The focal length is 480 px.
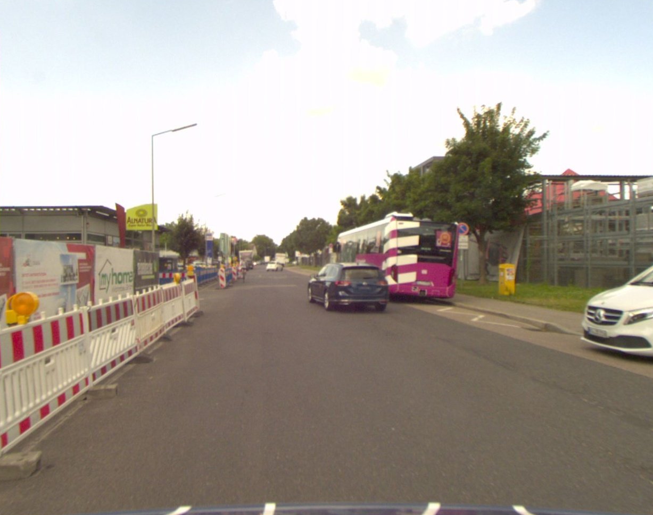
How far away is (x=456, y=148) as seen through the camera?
88.3ft

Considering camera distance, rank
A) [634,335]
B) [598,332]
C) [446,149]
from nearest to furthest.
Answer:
[634,335]
[598,332]
[446,149]

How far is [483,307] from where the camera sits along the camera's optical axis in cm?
1748

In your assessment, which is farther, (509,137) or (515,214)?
(515,214)

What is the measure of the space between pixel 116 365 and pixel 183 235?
43509 mm

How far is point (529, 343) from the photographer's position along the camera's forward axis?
10593mm

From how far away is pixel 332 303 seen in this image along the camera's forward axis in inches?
538

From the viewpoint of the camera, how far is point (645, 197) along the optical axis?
69.1 feet

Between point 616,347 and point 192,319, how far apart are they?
9.94 m

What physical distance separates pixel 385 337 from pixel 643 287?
4.72 metres

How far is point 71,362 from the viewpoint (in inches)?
200

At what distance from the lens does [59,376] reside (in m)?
4.71

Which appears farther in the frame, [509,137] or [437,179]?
[437,179]

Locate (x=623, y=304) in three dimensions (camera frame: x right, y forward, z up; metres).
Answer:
(4.74, 8.50, -0.78)

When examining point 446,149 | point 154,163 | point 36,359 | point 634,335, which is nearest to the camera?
point 36,359

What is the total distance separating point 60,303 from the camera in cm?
856

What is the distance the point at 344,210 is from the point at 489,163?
31.8 m

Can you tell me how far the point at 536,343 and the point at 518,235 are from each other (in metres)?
19.3

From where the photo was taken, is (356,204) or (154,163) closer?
(154,163)

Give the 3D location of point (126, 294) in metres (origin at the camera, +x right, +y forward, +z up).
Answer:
(-5.63, 12.91, -1.04)

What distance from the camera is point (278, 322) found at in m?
12.7

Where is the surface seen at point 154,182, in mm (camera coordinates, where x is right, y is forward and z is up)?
(-9256, 24716, 3970)

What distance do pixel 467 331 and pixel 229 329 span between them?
18.8ft
